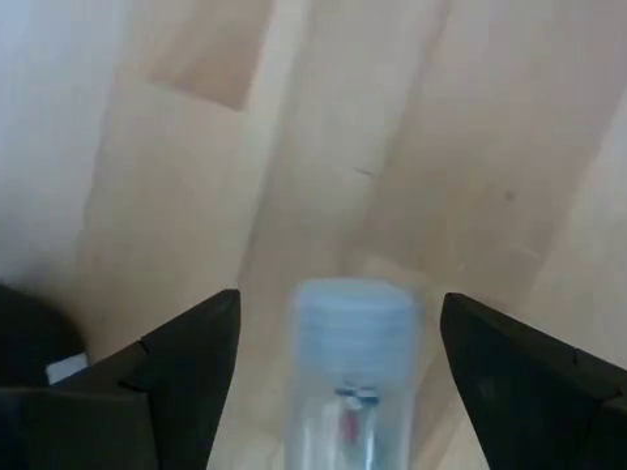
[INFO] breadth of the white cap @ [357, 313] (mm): 35
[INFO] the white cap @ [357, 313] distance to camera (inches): 4.7
